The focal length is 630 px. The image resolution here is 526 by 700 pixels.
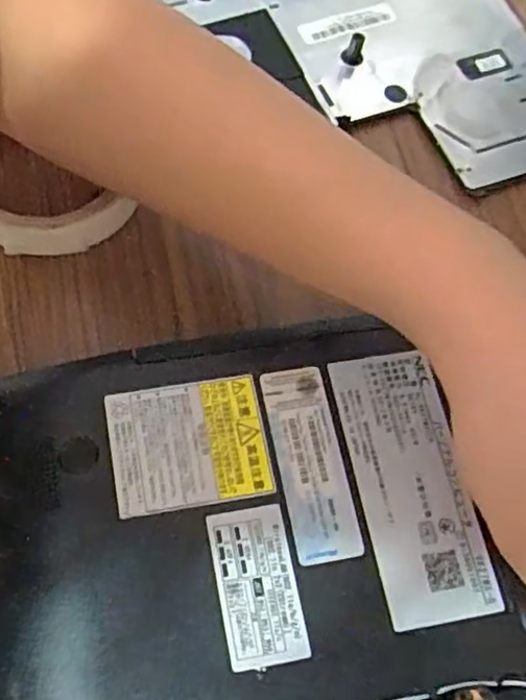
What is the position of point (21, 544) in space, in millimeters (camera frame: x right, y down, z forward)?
(-83, 67, 207)

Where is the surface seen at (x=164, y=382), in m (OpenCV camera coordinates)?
(-0.037, 0.012, 0.232)

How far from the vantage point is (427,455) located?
0.233m

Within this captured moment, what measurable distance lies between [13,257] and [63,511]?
129 millimetres

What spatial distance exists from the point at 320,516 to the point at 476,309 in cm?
9.2

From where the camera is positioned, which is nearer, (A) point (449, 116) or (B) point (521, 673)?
(B) point (521, 673)

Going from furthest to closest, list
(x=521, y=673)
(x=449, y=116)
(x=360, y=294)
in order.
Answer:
(x=449, y=116)
(x=521, y=673)
(x=360, y=294)

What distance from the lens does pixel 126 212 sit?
28.4 cm

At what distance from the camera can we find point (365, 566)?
0.214 meters

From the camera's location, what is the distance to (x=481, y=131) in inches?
13.20

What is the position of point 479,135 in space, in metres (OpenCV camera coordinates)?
(0.107, -0.107, 0.335)

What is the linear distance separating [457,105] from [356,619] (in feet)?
0.852

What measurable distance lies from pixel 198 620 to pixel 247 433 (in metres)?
0.065

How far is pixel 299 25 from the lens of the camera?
0.348m

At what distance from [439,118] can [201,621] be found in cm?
26.7

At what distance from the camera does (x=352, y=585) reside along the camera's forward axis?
0.211m

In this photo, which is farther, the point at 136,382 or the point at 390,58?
the point at 390,58

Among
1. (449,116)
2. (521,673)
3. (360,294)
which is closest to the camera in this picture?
(360,294)

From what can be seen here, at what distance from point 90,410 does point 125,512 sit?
0.131 ft

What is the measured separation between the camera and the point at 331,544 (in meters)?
0.216

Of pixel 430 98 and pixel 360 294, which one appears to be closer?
pixel 360 294

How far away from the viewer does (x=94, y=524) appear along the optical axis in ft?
0.682

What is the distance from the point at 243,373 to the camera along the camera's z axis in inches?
9.21
